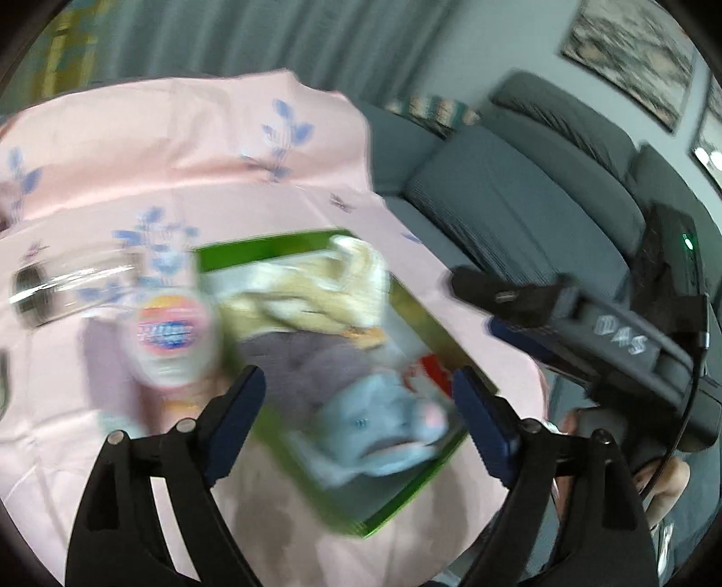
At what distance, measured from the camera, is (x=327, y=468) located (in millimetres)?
205

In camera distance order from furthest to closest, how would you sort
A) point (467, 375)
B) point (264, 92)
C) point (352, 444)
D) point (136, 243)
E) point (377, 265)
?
point (264, 92)
point (136, 243)
point (377, 265)
point (352, 444)
point (467, 375)

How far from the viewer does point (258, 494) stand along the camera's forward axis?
0.169 m

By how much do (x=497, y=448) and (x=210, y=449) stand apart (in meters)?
0.088

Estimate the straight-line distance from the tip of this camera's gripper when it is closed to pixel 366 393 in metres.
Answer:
0.074

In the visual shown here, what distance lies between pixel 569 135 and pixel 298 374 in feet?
3.326

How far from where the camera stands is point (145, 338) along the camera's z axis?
126mm

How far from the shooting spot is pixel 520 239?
0.609 m

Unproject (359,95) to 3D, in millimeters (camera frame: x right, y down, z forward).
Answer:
(-10, -923, 1033)

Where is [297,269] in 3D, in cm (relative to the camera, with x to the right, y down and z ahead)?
(-5.4, -2.2, 22.7)

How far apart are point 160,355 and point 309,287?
0.413ft

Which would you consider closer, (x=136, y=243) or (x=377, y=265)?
(x=377, y=265)

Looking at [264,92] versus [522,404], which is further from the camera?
[264,92]

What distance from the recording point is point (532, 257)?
59.2cm

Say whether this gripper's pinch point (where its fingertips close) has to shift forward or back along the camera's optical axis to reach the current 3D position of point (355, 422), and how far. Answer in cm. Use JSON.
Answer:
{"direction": "forward", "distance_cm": 5.6}

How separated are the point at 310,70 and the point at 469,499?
1.273 metres

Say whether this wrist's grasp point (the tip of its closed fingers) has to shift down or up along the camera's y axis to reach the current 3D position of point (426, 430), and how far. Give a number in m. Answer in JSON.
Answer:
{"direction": "down", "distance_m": 0.068}

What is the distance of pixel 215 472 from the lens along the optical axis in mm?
64

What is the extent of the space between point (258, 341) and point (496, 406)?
208 mm

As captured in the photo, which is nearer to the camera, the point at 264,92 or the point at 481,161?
the point at 264,92

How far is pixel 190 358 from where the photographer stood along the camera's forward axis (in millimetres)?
136

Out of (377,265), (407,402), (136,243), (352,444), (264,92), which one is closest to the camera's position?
(352,444)

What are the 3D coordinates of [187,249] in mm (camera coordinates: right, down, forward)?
(-230, -62, 312)

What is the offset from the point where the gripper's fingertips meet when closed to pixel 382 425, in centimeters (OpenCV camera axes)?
(1.6, 6.3, 6.4)

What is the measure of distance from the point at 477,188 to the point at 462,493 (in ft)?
2.311

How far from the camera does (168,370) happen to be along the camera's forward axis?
0.417 ft

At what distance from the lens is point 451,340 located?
281 mm
